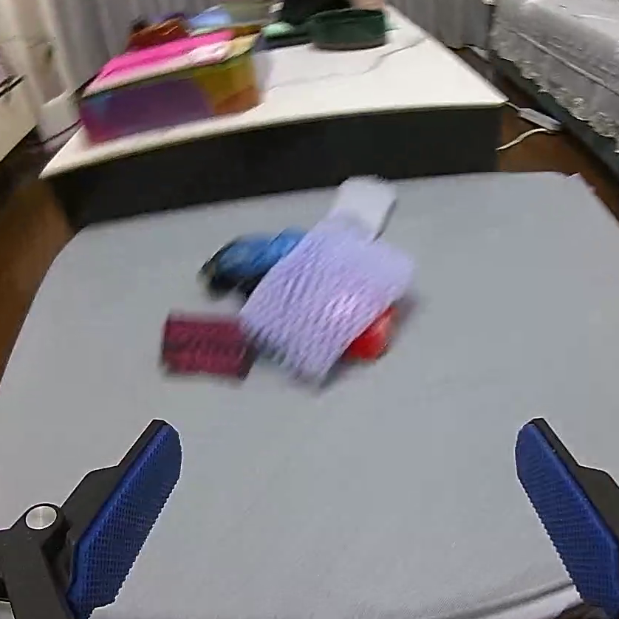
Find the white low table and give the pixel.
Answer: column 312, row 90
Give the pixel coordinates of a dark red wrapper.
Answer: column 204, row 343
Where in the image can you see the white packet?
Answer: column 367, row 200
